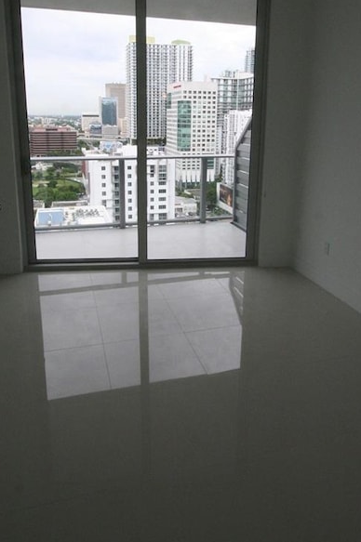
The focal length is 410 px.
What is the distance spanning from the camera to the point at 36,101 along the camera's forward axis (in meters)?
3.47

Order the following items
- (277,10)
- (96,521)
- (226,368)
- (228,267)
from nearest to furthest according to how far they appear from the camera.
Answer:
(96,521) < (226,368) < (277,10) < (228,267)

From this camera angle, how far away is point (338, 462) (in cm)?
184

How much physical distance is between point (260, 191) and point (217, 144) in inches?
31.1

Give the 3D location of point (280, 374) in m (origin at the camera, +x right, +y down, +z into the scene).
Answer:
(0.56, 0.56, 2.42)

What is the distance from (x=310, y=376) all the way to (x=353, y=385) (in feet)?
0.72

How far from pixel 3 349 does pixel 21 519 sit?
124 centimetres

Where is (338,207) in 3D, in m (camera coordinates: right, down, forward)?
(1.27, -0.52, 3.27)

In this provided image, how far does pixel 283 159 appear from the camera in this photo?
12.3 ft

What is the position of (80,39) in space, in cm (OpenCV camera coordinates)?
(-88, -203, 333)

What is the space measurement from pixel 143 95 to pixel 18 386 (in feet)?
8.25

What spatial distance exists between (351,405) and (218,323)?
3.36 ft

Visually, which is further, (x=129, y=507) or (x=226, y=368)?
(x=226, y=368)

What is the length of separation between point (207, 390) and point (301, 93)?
2737 millimetres

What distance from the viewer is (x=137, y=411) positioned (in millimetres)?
2111

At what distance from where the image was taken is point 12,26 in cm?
318

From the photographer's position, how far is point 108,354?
2.57 meters

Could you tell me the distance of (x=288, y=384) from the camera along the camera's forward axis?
2.34 meters

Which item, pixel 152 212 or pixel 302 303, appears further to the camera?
pixel 152 212

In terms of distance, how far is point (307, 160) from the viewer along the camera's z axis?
364 cm

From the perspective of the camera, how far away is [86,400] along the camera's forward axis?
218 cm

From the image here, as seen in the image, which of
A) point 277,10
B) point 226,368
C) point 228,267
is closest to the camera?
point 226,368

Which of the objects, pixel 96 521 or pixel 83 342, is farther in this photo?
pixel 83 342
